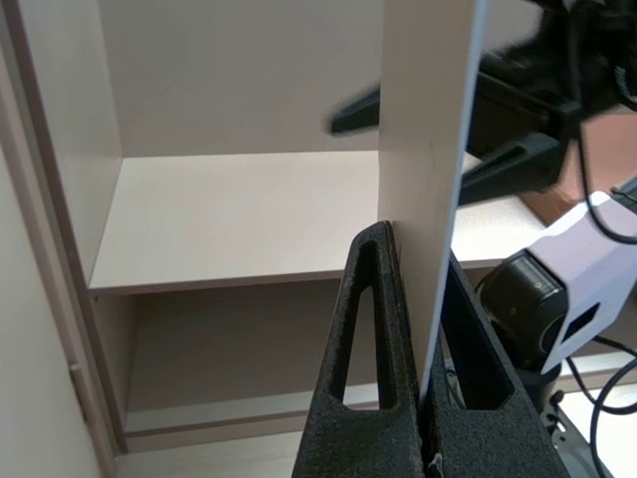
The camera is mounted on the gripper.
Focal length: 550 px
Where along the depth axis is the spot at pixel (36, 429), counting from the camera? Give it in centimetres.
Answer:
64.4 centimetres.
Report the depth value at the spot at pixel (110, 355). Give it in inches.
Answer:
36.3 inches.
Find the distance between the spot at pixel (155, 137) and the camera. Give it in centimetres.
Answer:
117.9 centimetres.
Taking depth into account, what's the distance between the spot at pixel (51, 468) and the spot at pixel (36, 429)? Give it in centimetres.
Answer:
7.1 centimetres.
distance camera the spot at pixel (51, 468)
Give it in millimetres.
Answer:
680 millimetres.
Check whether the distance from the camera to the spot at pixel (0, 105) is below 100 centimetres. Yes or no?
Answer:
Yes.
